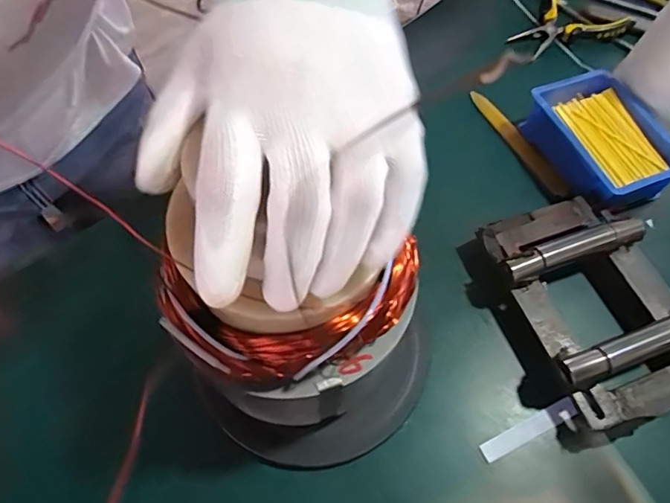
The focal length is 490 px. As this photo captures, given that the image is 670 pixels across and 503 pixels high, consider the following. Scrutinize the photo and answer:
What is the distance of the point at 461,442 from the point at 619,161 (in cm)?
31.2

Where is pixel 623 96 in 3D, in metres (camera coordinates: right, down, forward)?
(0.305, -0.164, 0.515)

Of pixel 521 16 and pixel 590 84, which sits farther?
pixel 521 16

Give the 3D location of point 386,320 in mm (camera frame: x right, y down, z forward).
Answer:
(29, 39, 277)

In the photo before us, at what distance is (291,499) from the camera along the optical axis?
0.363 m

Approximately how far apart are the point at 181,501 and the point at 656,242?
1.695 ft

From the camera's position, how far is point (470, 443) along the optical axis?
39.2cm

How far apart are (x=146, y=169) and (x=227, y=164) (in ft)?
0.201

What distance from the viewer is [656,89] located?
49.6 cm

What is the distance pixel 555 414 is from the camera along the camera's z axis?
402 millimetres

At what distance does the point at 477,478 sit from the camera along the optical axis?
1.229ft

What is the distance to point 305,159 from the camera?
170 millimetres

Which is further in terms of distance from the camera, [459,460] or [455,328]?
[455,328]

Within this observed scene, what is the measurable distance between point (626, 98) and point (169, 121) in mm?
498

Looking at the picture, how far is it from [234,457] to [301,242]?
272mm

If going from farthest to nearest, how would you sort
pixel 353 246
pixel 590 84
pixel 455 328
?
pixel 590 84
pixel 455 328
pixel 353 246

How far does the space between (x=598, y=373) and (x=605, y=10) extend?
0.525 meters

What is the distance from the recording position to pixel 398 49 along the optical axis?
0.673ft

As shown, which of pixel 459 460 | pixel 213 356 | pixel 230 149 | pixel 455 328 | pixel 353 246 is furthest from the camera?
pixel 455 328

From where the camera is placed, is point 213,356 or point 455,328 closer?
point 213,356

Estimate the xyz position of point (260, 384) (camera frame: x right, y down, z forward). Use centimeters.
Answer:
(-4.1, 7.4, 26.9)

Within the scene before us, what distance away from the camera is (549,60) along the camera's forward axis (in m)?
0.616

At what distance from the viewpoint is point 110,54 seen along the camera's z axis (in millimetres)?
409
